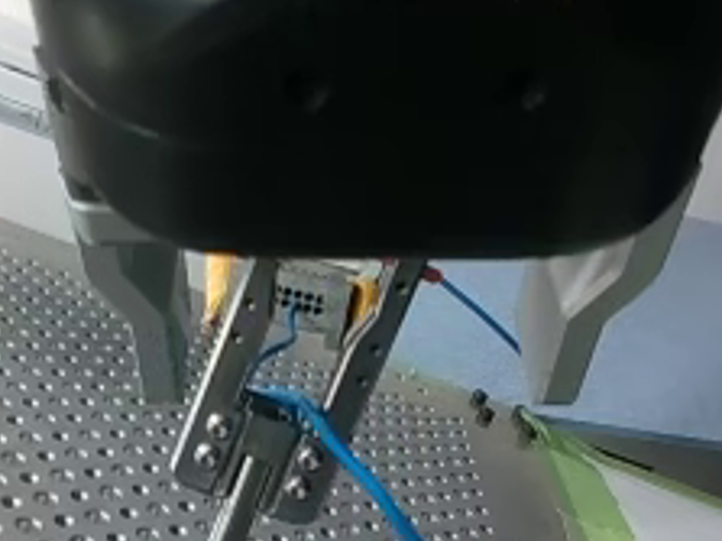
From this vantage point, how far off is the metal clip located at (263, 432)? Somewhere near 7.6 inches.
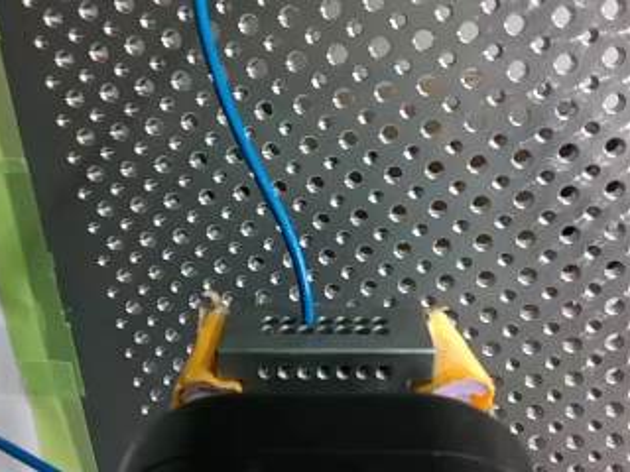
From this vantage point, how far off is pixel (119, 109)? Somewhere near 12.3 inches.
